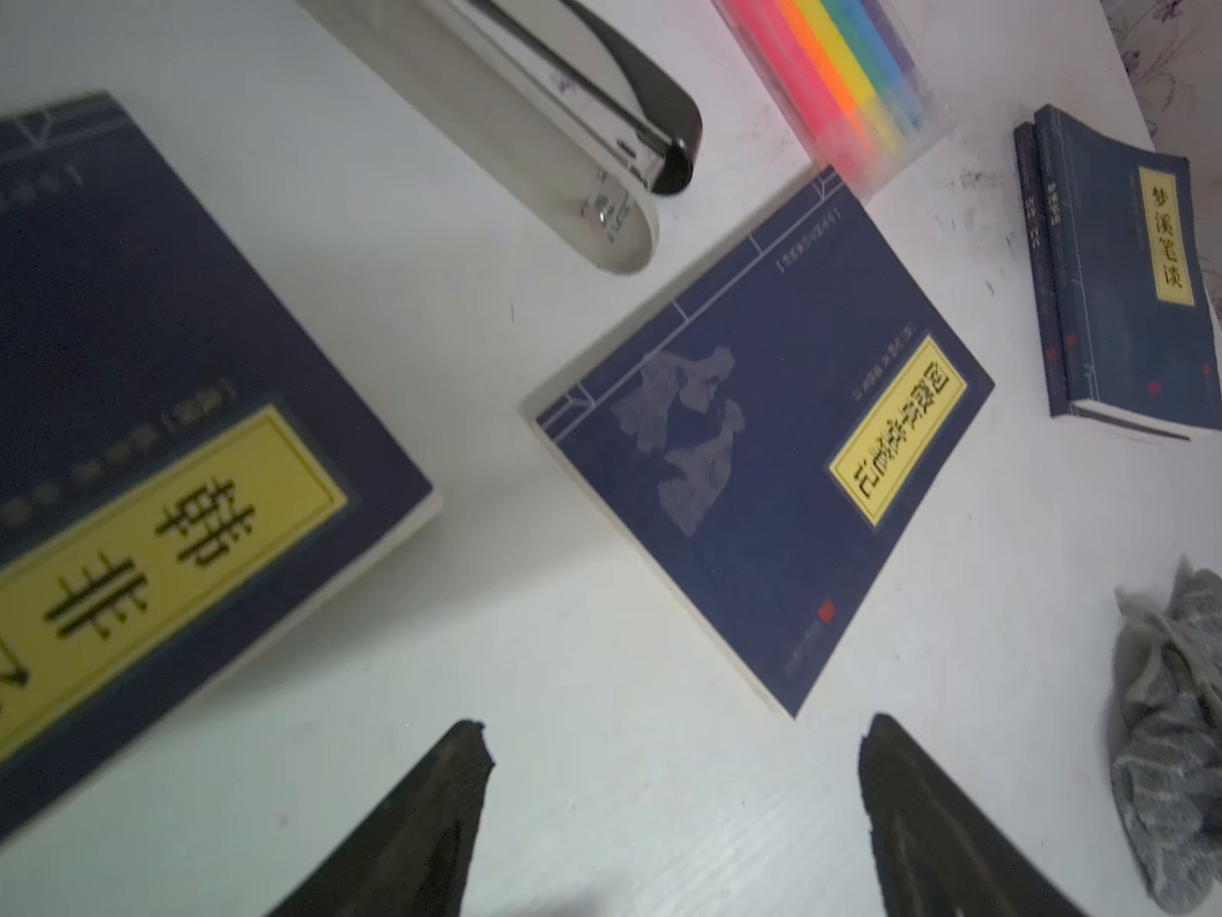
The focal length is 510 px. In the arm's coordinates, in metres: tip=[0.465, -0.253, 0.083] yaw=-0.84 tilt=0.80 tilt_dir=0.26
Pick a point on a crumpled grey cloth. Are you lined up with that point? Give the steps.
Crumpled grey cloth: at (1200, 746)
Going straight down, the gripper lands at: (577, 672)
Gap right in the picture: about 0.304 m
Gap up in the picture: about -0.050 m
Picture right, in the arm's axes = (cos(yaw), sin(yaw)) = (cos(-0.84), sin(-0.84)) = (0.667, -0.745)
Picture up, in the arm's axes = (-sin(yaw), cos(yaw)) = (0.745, 0.667)
Move = gap right * picture right + gap up * picture up = 0.304 * (0.667, -0.745) + (-0.050) * (0.745, 0.667) = (0.166, -0.260) m
New position = tip + move = (0.465, -0.253) + (0.166, -0.260) = (0.631, -0.513) m
Distance to move = sqrt(0.166^2 + (-0.260)^2) = 0.308 m
Lined up (within 0.02 m)? 0.308 >= 0.02, so no
